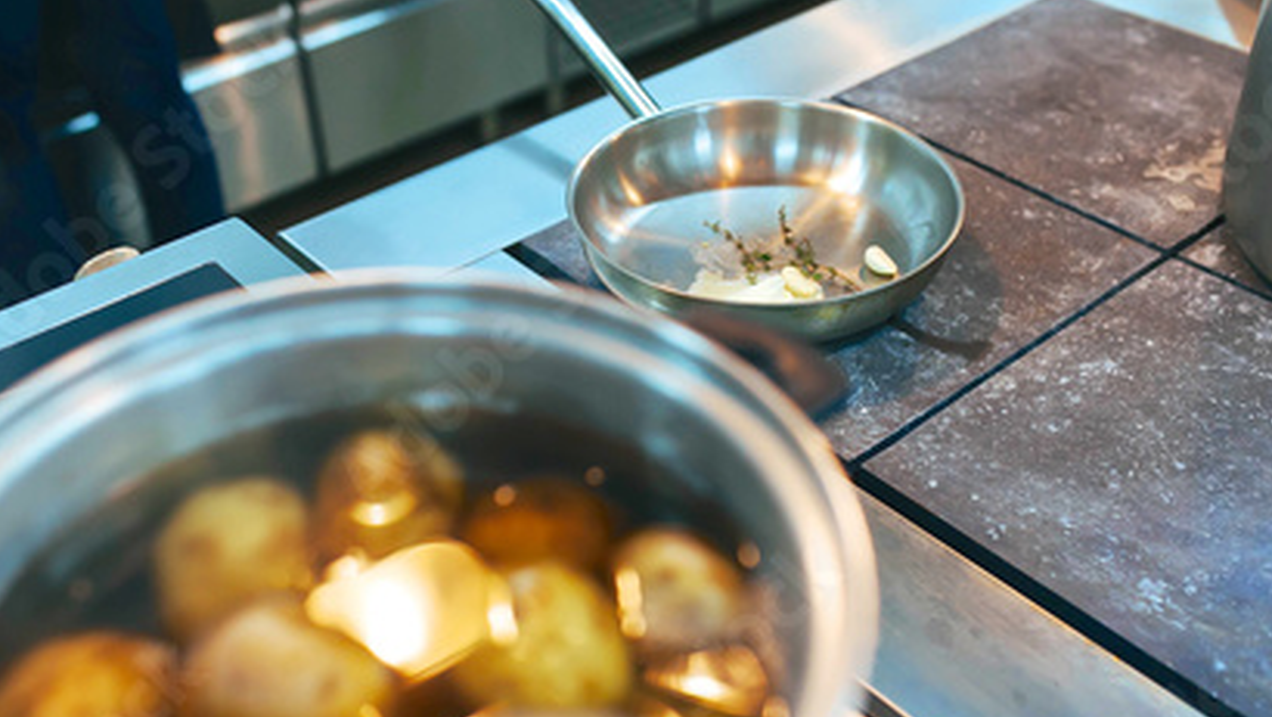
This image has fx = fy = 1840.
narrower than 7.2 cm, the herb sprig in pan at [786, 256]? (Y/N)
Y
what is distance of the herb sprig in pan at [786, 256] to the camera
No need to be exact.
about 101 cm
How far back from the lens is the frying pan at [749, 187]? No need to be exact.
about 105 cm
